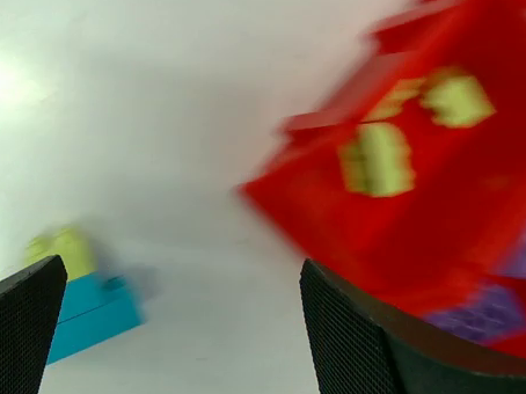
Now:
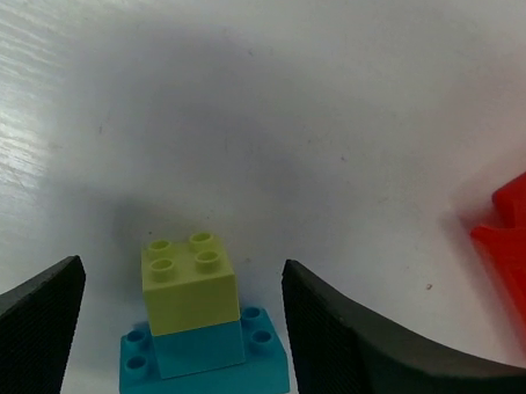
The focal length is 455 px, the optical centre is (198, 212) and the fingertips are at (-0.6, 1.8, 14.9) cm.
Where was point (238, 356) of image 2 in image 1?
[95, 300]
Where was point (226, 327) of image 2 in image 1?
[84, 279]
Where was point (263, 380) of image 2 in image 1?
[116, 316]
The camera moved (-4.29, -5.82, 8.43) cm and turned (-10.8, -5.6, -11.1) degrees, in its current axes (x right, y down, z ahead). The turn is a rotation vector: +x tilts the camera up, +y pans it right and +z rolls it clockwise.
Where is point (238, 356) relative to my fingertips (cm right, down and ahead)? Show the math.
Match in image 1: (95, 300)
Lens distortion: small
Without the rotation = (95, 300) rotated by (10.8, 5.6, 11.1) degrees = (136, 196)
Disparity in y = 196 - 356 = -160 px
Pixels from centre = 196 - 212 = -16 px
Depth = (focal length * move down - pixels from centre * move ahead) / disparity = (455 * (-5.82) - (-16) * 8.43) / (-160) = (-2648.1 - (-134.88)) / (-160) = -2513.22 / (-160) = 15.7 cm
Right of the camera = (x - centre x) * depth / focal length = (238 - 198) * 15.7 / 455 = 1.4 cm
Down from the camera = (y - centre y) * depth / focal length = (356 - 212) * 15.7 / 455 = 5.0 cm
Offset = (right, down, depth) - fingertips = (1.4, 5.0, 15.7) - (-0.6, 1.8, 14.9) = (2.0, 3.2, 0.8) cm
Between the fingers? no
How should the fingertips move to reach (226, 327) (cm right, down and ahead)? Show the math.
Match in image 1: (84, 279)
Lens distortion: small
Without the rotation = (84, 279) rotated by (10.8, 5.6, 11.1) degrees = (128, 174)
Disparity in y = 174 - 327 = -153 px
Pixels from centre = 174 - 212 = -38 px
Depth = (focal length * move down - pixels from centre * move ahead) / disparity = (455 * (-5.82) - (-38) * 8.43) / (-153) = (-2648.1 - (-320.34)) / (-153) = -2327.76 / (-153) = 15.2 cm
Right of the camera = (x - centre x) * depth / focal length = (226 - 198) * 15.2 / 455 = 0.9 cm
Down from the camera = (y - centre y) * depth / focal length = (327 - 212) * 15.2 / 455 = 3.8 cm
Offset = (right, down, depth) - fingertips = (0.9, 3.8, 15.2) - (-0.6, 1.8, 14.9) = (1.5, 2.0, 0.3) cm
Between the fingers? maybe
